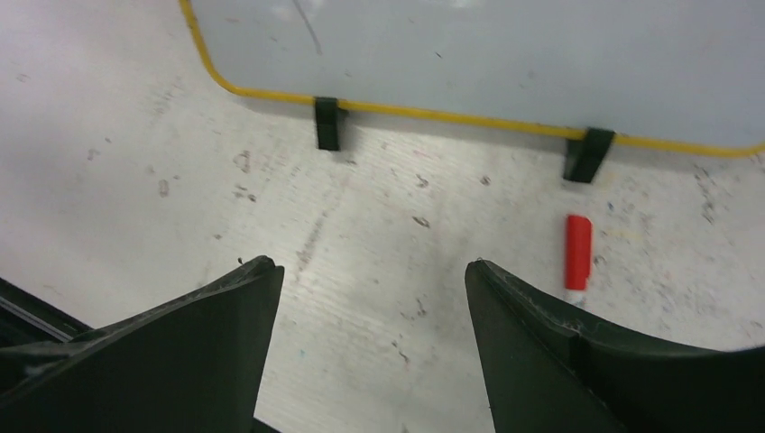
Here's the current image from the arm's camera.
### Would the right arm have the shorter reach to the red-tipped marker located at 577,223, if arms stood at the photo's left and right edges?
yes

### Judging by the camera image, is 'the gripper is not to the right of the red-tipped marker located at 577,223' false or true?
true

